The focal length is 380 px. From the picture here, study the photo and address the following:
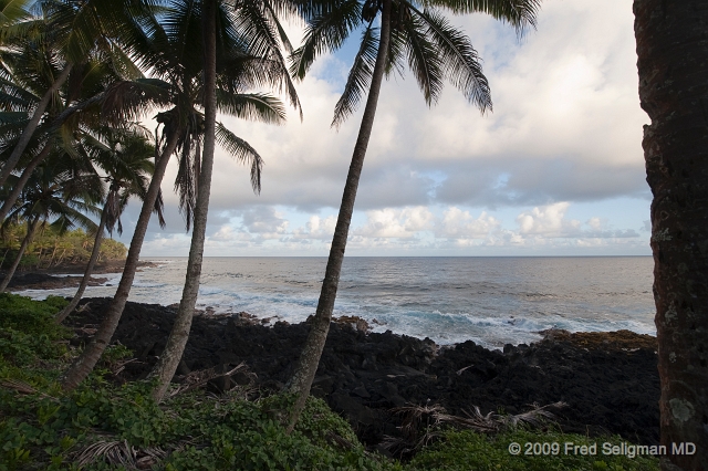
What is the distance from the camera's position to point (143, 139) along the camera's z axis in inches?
517

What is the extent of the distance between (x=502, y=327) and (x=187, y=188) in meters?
16.4

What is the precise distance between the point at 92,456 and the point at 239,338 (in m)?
9.78

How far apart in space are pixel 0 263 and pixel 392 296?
33.2 m

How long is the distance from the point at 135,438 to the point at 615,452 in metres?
5.23

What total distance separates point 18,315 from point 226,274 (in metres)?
54.1

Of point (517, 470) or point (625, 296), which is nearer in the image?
point (517, 470)

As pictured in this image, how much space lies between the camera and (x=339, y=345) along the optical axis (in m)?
12.4

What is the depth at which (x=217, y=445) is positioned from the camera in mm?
3549

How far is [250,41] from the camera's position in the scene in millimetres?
7363

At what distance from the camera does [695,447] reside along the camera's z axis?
1751 mm

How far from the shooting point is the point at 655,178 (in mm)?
2023

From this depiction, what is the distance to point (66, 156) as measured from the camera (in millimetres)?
13609

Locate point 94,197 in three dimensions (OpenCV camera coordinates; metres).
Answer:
(-12.04, -1.77, 17.47)

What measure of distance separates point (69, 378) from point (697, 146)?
7172 mm

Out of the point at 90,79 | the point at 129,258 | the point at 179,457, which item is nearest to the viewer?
the point at 179,457

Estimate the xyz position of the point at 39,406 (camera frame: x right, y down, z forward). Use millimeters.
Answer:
(-2947, 1600, 3525)

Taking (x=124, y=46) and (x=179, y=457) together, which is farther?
(x=124, y=46)

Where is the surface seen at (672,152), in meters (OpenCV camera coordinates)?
(1.64, -0.43, 1.94)

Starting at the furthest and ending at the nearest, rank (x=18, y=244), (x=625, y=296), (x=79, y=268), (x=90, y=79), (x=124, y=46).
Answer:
(x=79, y=268), (x=18, y=244), (x=625, y=296), (x=90, y=79), (x=124, y=46)

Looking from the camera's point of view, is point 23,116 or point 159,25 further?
point 23,116

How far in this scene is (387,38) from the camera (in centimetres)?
585

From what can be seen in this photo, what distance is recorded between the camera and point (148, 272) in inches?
2594
